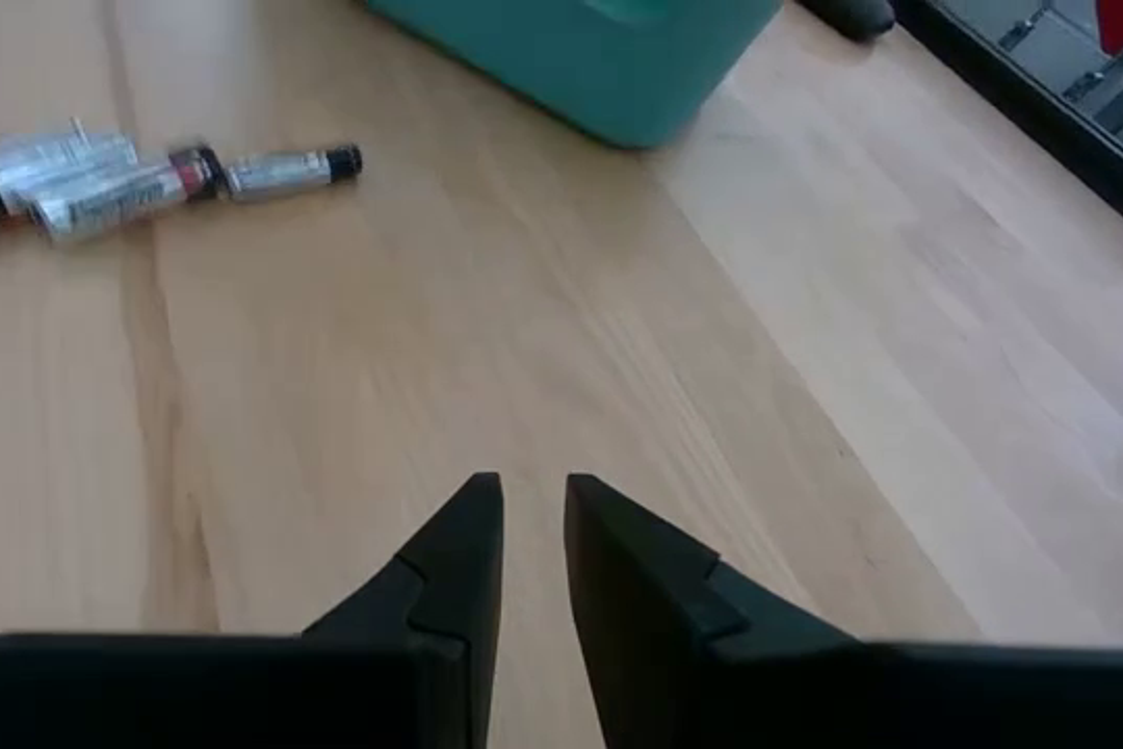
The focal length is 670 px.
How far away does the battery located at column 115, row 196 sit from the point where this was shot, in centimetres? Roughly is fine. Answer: approximately 18 centimetres
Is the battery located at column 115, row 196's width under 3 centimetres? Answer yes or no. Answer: yes
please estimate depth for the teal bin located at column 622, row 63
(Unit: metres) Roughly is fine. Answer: approximately 0.24 metres
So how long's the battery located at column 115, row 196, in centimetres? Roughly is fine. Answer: approximately 5 centimetres
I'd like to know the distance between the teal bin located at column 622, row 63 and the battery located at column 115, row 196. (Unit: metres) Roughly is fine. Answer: approximately 0.17 metres
